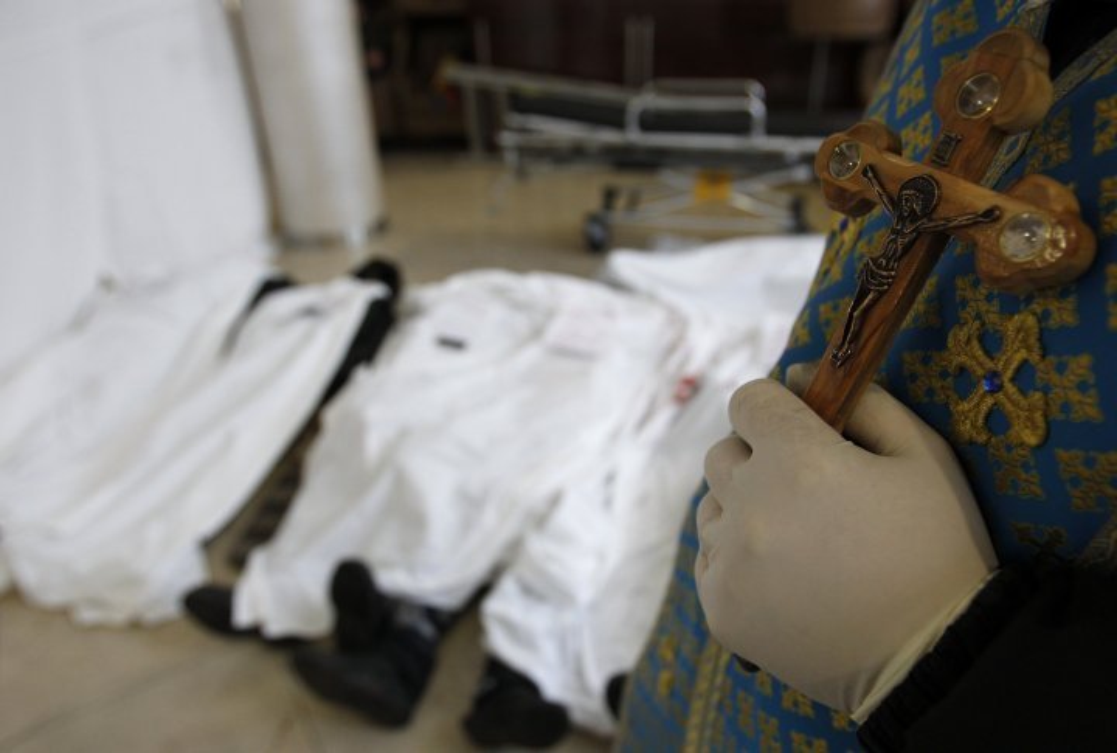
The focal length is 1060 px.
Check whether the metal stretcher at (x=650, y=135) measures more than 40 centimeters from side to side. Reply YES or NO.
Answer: YES
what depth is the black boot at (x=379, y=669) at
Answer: 186 centimeters
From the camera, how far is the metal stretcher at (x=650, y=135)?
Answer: 374 centimeters
